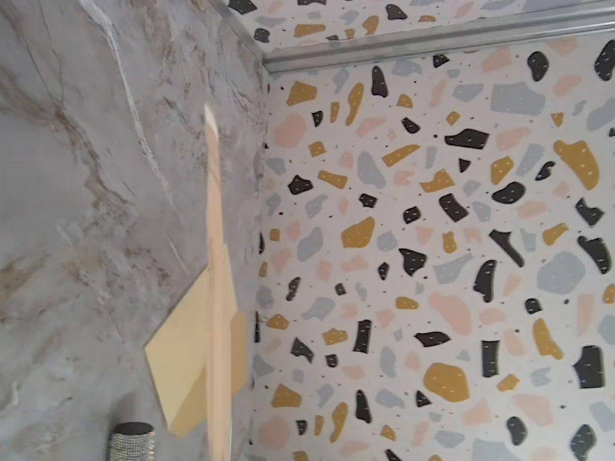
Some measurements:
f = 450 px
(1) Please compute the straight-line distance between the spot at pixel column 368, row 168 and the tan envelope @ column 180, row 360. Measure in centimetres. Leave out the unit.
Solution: 43.7
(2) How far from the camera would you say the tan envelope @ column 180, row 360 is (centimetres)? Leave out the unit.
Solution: 50.4
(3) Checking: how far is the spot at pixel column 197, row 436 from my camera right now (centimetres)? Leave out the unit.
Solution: 55.3
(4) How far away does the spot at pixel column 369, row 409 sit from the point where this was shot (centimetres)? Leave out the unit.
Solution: 76.3
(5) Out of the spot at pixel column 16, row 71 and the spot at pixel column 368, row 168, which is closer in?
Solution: spot at pixel column 16, row 71
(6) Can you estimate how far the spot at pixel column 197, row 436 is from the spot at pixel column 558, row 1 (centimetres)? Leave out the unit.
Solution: 72.3
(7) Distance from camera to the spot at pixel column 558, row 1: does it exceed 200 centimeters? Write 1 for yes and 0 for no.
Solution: 0
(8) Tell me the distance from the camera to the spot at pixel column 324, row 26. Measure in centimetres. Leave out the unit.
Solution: 72.4
